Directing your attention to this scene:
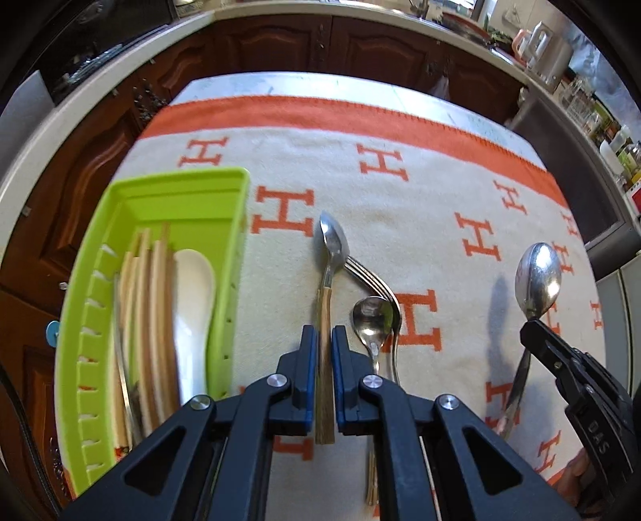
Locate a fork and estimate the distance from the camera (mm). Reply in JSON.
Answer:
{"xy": [370, 281], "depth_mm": 165}

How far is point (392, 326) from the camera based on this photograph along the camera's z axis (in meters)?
0.15

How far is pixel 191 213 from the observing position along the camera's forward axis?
16.6cm

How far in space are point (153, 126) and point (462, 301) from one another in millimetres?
397

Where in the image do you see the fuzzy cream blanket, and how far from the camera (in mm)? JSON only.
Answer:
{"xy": [420, 200], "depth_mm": 202}

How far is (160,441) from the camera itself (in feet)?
0.16

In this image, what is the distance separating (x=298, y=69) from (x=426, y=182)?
0.71 metres

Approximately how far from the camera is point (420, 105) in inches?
11.48

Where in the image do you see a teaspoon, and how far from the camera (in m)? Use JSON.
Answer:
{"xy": [370, 321], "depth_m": 0.152}

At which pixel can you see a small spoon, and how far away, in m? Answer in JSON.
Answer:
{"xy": [329, 256], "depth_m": 0.158}

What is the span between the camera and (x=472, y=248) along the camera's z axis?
0.620 ft

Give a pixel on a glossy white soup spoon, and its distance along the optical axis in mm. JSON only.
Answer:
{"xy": [194, 305], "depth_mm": 139}

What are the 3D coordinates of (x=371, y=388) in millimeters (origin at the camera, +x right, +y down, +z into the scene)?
(18, 40, 77)

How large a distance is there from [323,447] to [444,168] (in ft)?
0.91

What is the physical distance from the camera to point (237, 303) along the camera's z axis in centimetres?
15.5

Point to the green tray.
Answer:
(240, 225)

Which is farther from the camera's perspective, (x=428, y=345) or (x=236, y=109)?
(x=236, y=109)

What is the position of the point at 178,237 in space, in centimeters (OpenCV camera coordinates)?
(-10.8, -2.6, 16.7)

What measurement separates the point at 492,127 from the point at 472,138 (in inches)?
5.45

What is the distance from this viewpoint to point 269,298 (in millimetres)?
158

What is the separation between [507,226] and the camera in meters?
0.21

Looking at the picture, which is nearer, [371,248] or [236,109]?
[371,248]

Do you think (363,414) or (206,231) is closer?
(363,414)
